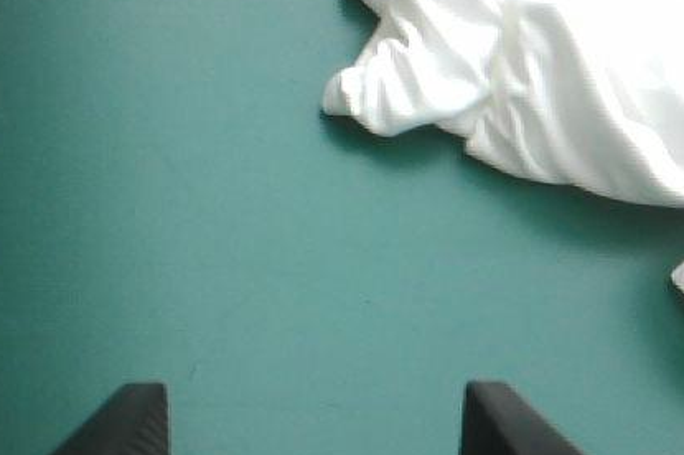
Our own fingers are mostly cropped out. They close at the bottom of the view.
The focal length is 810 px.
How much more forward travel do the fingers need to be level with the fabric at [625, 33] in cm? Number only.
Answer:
23.6
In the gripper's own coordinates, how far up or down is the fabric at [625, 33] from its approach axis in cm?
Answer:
2.7 up
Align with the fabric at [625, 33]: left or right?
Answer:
right
